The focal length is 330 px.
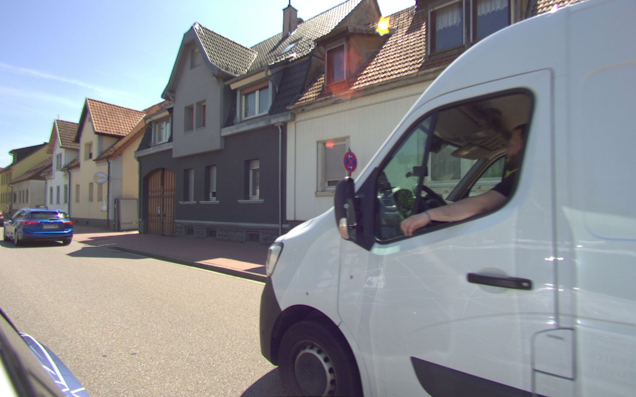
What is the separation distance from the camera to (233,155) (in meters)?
13.2

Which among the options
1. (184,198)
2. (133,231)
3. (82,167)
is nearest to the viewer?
(184,198)

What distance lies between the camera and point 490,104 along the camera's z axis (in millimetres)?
1738

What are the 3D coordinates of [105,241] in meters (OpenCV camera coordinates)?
(-9.68, 2.01, 15.42)

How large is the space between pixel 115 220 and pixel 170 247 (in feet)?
39.0

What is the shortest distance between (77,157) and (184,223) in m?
21.1

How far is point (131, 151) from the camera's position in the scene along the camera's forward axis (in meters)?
22.2

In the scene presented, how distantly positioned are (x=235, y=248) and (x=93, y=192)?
1845 centimetres

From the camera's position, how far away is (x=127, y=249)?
11843 mm

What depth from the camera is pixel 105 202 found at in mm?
21888

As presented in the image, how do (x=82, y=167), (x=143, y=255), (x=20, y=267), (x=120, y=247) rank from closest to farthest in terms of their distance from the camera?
(x=20, y=267) < (x=143, y=255) < (x=120, y=247) < (x=82, y=167)

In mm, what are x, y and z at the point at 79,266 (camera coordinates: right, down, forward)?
(-6084, 1751, 8596)

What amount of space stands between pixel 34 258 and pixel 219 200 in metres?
6.12

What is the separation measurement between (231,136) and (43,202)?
3779cm

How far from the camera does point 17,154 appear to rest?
153ft

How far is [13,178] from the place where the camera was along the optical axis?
1774 inches

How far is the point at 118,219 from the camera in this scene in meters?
21.5

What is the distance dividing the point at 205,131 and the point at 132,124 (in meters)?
15.1

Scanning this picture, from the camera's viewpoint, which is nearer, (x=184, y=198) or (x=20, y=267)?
(x=20, y=267)

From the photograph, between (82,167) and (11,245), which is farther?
(82,167)

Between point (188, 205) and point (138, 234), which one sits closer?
point (188, 205)

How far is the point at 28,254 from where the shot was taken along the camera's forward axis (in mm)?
10990

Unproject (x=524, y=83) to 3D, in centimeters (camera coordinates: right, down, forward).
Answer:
(106, -56, 167)
